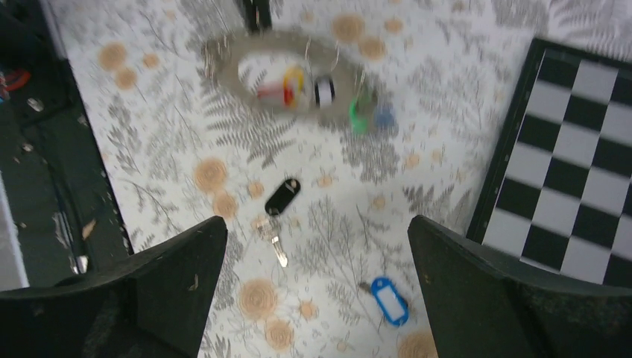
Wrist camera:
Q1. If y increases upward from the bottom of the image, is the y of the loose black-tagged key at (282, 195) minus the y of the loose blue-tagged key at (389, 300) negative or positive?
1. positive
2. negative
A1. 1

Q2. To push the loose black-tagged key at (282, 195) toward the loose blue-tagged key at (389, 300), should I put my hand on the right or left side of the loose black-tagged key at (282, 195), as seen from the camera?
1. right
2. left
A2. 2

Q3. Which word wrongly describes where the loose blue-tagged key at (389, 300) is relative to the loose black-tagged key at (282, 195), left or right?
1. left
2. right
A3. 1

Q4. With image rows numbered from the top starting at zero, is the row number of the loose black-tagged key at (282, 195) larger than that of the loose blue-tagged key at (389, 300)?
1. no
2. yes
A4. 1

